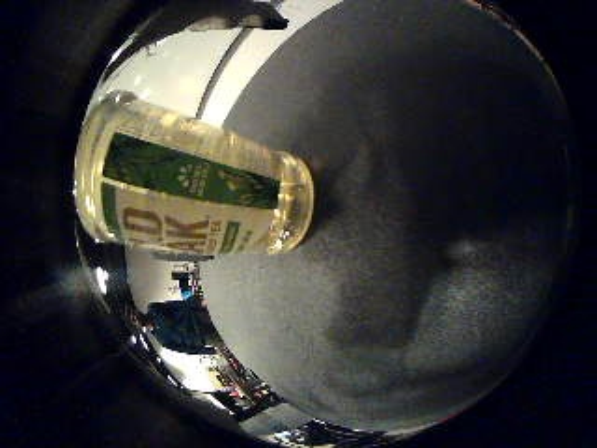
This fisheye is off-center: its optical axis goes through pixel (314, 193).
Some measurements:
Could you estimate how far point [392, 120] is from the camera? That's 6.8 centimetres.
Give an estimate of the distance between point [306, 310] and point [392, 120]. About 13.0 centimetres.
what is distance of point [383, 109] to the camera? Looks like 7.3 centimetres.
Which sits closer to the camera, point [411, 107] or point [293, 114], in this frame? It's point [411, 107].
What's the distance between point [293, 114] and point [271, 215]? roughly 11.0 centimetres
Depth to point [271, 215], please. The depth is 6.4 centimetres.
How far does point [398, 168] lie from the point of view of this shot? It's about 6.2 centimetres away.
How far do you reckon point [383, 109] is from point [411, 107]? Roughly 1.6 centimetres in a straight line.
